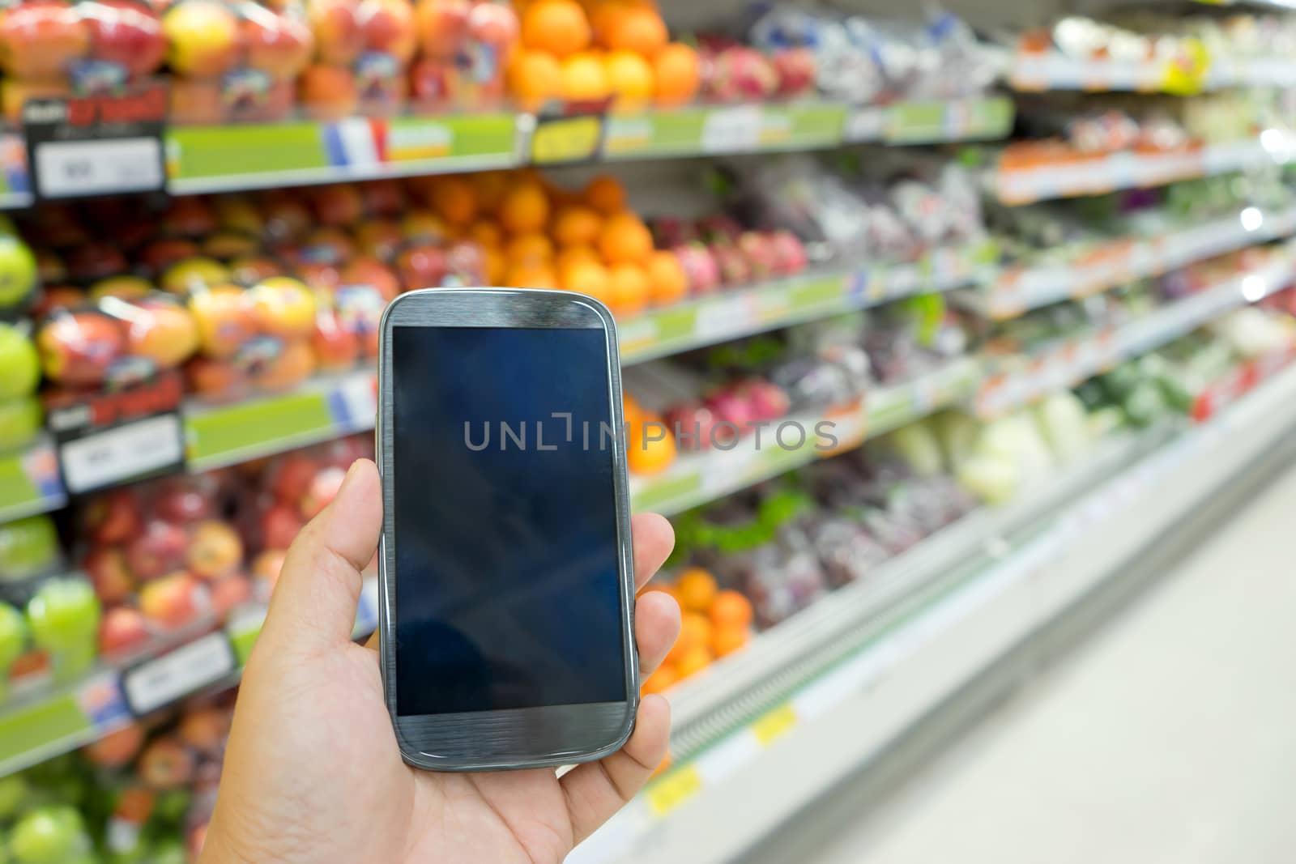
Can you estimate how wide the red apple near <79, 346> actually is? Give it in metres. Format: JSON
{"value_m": 0.064}
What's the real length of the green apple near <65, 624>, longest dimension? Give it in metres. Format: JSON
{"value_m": 0.078}
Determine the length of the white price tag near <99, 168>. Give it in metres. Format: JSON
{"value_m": 0.088}
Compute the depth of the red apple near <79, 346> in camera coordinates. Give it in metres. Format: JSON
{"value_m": 0.880}
